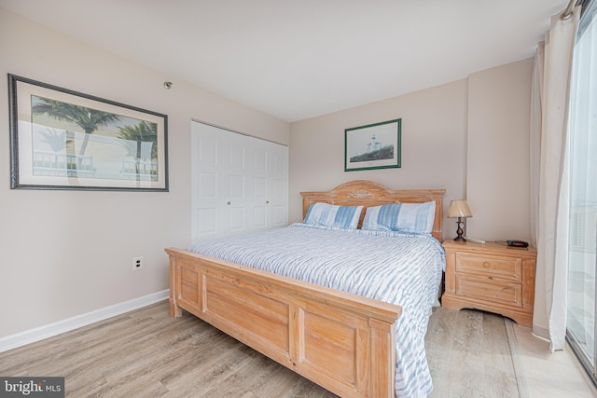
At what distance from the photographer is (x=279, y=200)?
4.18 m

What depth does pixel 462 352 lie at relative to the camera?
1675 mm

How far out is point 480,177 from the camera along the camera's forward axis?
8.50 ft

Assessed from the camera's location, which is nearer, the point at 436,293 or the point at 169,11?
the point at 169,11

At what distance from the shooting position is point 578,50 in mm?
1700

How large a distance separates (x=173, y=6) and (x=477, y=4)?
2.13m

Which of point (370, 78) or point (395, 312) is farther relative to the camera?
point (370, 78)

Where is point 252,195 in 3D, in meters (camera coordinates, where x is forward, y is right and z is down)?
(3.68, -0.70, -0.06)

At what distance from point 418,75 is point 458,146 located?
932 mm

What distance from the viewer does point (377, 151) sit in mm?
3393

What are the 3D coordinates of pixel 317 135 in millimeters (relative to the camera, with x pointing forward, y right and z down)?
(4023, 318, -1054)

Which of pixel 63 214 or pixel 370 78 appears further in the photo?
pixel 370 78

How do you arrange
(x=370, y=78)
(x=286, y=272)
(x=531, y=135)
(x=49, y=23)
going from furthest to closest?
1. (x=370, y=78)
2. (x=531, y=135)
3. (x=49, y=23)
4. (x=286, y=272)

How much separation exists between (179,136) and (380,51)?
2.28 m

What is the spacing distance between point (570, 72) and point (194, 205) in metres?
3.50

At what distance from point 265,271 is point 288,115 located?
9.92ft

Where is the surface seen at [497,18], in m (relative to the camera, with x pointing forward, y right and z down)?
(1.84, 1.51, -1.37)

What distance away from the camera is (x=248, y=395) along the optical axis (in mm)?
1337

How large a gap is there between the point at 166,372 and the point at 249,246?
0.94 metres

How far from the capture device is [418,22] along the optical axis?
1.86 meters

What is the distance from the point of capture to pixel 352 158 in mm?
3629

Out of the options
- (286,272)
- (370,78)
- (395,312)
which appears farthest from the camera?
(370,78)

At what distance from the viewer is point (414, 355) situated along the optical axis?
1.11m
